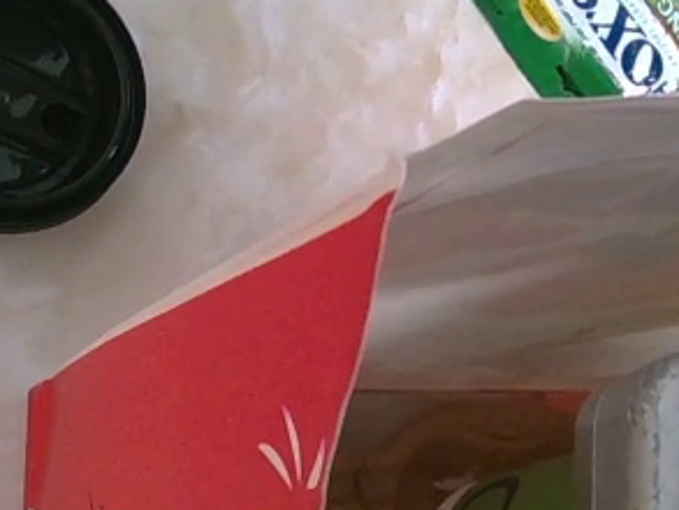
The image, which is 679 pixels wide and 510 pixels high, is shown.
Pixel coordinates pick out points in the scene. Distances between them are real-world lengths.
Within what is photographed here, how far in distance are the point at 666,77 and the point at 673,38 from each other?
1.9cm

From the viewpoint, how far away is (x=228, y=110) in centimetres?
35.7

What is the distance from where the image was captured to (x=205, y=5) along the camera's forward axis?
0.362 m

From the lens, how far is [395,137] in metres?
0.385

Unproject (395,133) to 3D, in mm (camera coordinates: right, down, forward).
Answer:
(23, -51, 385)

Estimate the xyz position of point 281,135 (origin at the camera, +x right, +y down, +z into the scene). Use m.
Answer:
(-0.023, -0.047, 0.364)

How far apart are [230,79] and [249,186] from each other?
0.044 meters

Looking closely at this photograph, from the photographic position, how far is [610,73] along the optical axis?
40.6 centimetres

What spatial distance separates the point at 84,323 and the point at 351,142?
0.131 metres

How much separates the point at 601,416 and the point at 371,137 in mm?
285

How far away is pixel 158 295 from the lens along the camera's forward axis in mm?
332

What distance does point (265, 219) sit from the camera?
0.354 metres

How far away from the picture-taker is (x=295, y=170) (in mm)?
363

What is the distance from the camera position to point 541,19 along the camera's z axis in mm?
405

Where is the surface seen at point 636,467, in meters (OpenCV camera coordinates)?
(0.029, 0.021, 0.091)

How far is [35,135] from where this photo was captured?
0.998ft
